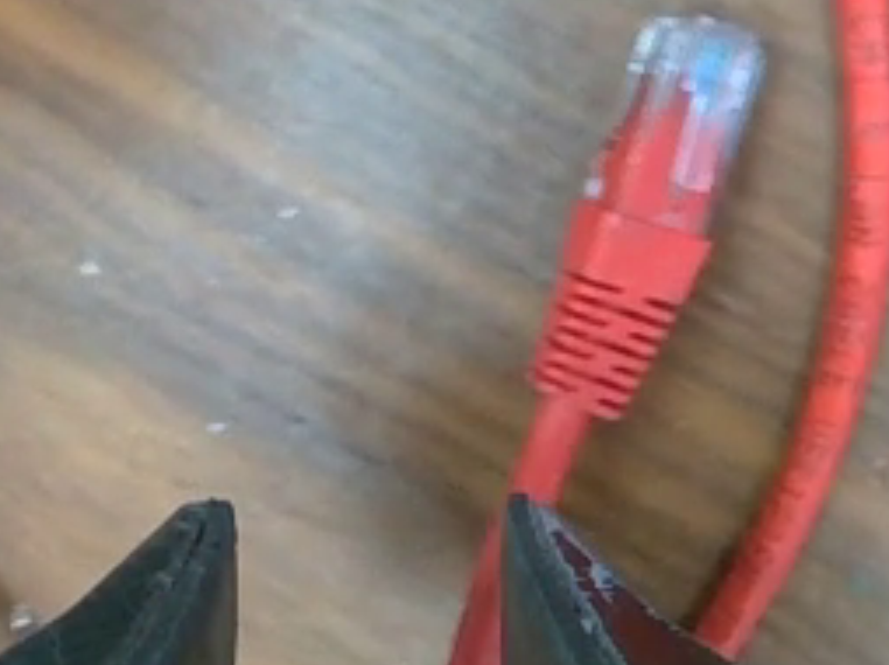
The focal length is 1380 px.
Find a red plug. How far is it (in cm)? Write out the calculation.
Location: (638, 243)
Endpoints: (580, 399), (719, 22)
Apparent span = √((719 - 580)² + (399 - 22)²) = 402 px
Physical span ≈ 4.4 cm
Distance = focal length · physical span / apparent span = 1380 · 4.4 / 402 = 15.1 cm
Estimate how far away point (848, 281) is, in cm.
15.1
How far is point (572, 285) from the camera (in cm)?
15.4
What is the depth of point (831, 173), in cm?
15.3
